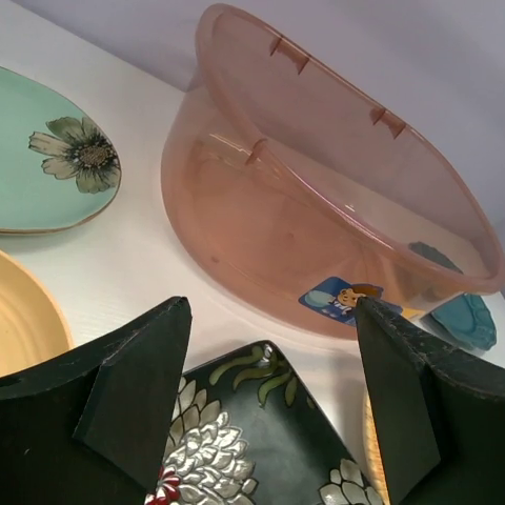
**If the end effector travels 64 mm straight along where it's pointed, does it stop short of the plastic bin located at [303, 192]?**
yes

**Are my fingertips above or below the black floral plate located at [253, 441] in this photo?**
above

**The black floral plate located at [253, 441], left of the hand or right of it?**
left

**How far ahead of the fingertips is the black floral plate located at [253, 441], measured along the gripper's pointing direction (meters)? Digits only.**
0.006

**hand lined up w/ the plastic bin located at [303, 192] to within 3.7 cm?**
no

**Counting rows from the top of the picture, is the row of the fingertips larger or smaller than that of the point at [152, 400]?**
smaller

